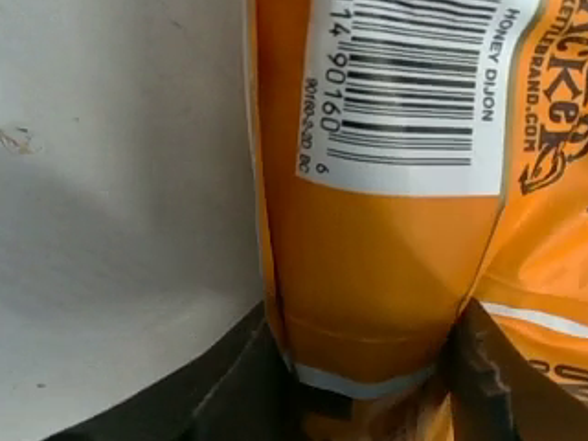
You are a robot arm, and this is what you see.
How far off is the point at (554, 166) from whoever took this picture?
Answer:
11.9cm
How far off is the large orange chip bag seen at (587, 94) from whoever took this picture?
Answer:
11.4cm
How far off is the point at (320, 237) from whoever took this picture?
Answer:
11.1cm
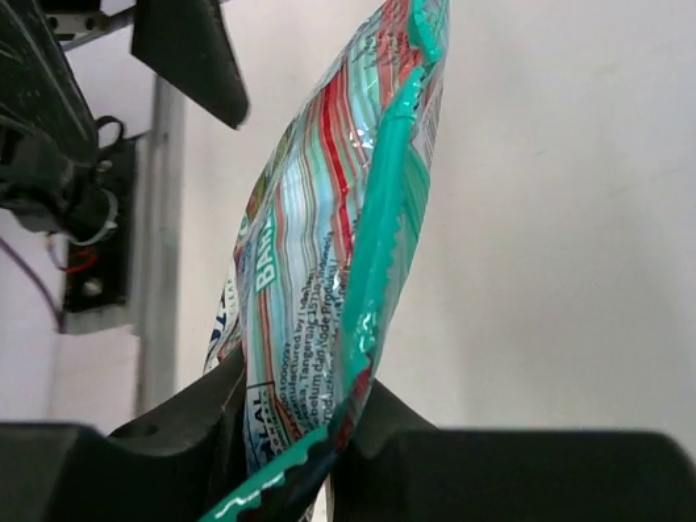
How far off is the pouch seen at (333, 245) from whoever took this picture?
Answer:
8.6cm
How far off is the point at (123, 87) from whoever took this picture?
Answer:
63.7cm
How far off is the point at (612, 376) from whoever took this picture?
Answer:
34.6cm
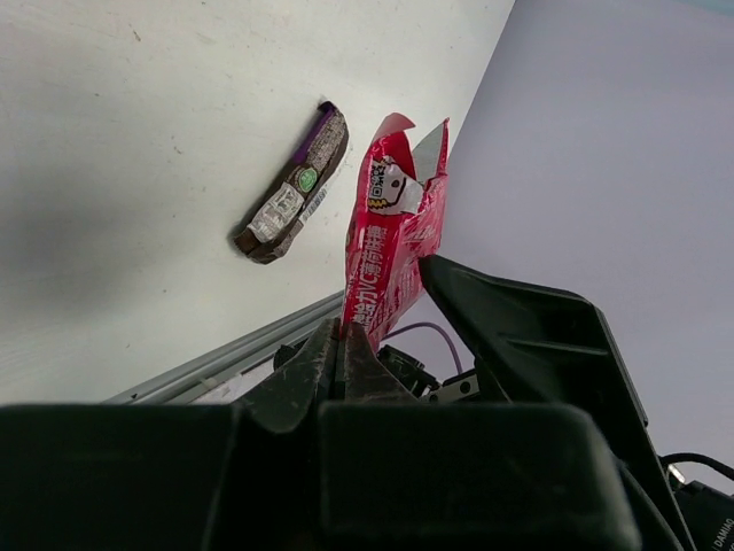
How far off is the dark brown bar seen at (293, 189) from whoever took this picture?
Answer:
31.0cm
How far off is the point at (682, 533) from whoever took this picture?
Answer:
12.9cm
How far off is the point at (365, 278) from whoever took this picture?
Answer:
13.7cm
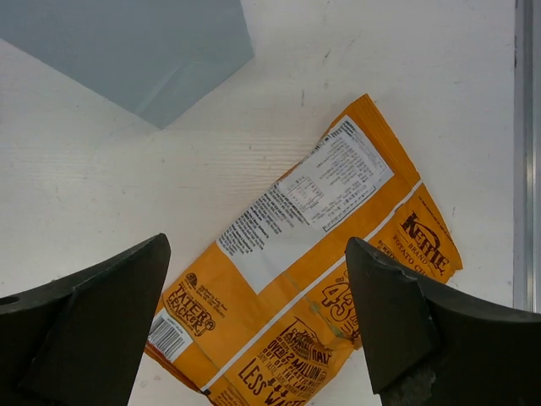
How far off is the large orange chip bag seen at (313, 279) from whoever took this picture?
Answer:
25.5cm
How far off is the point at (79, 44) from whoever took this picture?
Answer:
16.6cm
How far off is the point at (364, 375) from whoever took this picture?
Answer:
30.3cm
